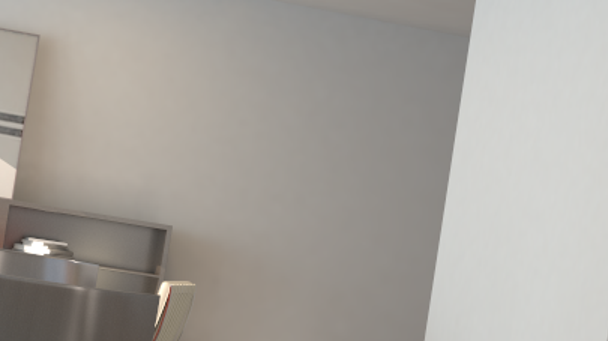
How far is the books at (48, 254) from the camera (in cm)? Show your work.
Edges: (12, 250), (72, 253)
Actual size ≈ 46.1 cm
Size in pixels = √((72 − 12)² + (253 − 250)²) = 60 px
Focal length ≈ 1330 px
Distance from the camera = focal length × actual size ÷ size in pixels = 1330 × 46.1 ÷ 60 = 1021.9 cm
